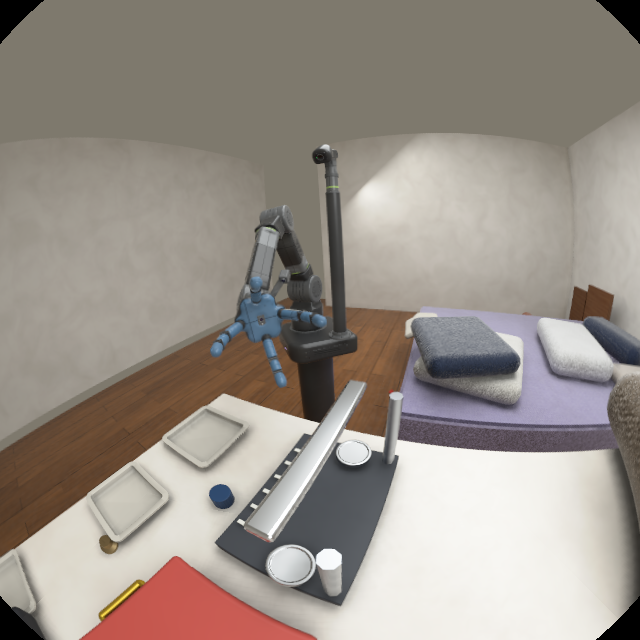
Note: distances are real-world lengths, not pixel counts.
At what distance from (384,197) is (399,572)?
13.588 ft

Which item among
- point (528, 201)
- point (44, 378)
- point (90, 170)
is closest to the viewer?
point (44, 378)

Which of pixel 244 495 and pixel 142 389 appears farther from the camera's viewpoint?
pixel 142 389

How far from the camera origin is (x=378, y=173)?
3.471 metres

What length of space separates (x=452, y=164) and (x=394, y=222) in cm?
134.2

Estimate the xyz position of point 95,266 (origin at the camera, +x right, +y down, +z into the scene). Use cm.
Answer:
(-253.1, -60.3, 203.9)

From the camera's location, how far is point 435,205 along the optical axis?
3.283 metres

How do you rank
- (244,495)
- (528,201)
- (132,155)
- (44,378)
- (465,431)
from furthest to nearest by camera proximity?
(528,201), (132,155), (44,378), (465,431), (244,495)

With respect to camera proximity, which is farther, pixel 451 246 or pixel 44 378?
pixel 451 246

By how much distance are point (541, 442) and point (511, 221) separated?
132.05 inches

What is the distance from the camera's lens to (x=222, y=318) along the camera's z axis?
407.6cm

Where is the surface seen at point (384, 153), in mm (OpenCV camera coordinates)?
(1010, -2607, 3313)

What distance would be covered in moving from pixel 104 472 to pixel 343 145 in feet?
16.342

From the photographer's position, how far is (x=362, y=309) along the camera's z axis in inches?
167.62

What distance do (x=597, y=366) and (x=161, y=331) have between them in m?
4.465

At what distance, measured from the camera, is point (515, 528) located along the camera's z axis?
240 millimetres

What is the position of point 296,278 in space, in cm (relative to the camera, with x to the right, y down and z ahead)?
(-9.3, -16.4, 99.8)

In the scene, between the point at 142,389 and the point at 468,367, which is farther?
the point at 142,389

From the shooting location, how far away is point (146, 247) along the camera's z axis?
104.20 inches

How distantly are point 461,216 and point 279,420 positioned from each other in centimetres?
381.5

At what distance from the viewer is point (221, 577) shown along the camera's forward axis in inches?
8.95

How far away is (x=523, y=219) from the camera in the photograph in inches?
107.30

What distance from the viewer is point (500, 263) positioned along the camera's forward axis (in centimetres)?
310.8
